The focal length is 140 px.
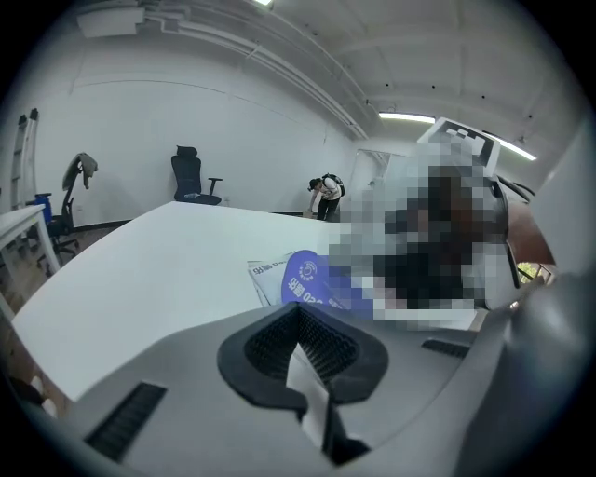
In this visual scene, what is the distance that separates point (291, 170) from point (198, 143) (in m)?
1.889

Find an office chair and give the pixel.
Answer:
(192, 177)

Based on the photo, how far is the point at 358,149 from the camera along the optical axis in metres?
3.784

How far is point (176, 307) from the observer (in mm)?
119

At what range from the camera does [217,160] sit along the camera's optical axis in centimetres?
190.8

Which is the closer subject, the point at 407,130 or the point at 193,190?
the point at 193,190

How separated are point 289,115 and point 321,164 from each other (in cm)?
149.3

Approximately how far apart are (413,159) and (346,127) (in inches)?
82.23

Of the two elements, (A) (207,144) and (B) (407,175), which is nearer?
(A) (207,144)

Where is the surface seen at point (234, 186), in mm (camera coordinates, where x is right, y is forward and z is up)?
(-1105, 2293, 873)

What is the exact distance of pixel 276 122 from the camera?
7.199ft

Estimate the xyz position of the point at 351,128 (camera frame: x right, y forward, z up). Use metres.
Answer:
(1.449, 3.027, 2.852)

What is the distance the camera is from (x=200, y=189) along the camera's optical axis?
187.0 cm

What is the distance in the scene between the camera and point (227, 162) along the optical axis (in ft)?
6.670

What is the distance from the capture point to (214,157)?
186.3 centimetres

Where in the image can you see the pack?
(278, 277)

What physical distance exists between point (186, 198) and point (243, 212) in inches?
66.87

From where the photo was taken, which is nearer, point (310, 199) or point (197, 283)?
point (197, 283)

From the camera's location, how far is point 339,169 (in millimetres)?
3980
